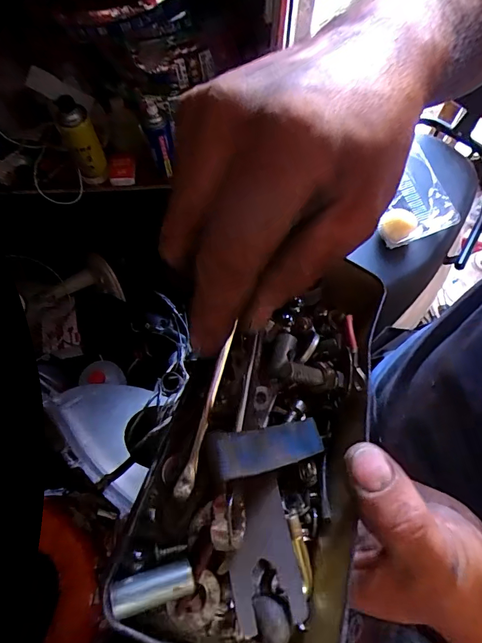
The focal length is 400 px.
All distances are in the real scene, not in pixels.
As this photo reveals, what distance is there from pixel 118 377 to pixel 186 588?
1173mm

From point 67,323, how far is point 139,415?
36.22 inches

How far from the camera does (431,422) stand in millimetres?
322

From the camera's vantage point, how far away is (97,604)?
2.447 ft

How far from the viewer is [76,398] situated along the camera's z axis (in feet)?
1.72

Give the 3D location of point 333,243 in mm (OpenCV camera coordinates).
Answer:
(36, -30, 155)

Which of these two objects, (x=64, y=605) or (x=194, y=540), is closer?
(x=194, y=540)

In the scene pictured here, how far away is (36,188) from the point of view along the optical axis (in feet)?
3.05

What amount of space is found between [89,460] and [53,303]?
1.00m

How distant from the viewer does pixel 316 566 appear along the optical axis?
0.579ft

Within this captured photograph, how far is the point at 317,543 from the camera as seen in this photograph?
18.5 centimetres

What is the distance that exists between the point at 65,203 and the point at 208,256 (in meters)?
0.94

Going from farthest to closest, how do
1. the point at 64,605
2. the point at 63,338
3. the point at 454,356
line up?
the point at 63,338 > the point at 64,605 > the point at 454,356

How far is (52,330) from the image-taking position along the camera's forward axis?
135.9cm

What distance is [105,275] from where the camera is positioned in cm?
128.3

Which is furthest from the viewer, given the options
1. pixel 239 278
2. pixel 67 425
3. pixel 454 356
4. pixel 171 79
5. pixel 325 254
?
pixel 171 79

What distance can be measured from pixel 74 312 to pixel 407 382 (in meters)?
1.23

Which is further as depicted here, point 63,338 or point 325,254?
point 63,338

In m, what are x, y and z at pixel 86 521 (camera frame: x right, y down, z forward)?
(-0.262, 0.340, 0.684)

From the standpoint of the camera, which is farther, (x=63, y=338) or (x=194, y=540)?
(x=63, y=338)

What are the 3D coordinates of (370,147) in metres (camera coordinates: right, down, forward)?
(0.044, -0.059, 0.136)

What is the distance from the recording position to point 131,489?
0.45m

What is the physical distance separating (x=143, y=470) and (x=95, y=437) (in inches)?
2.75
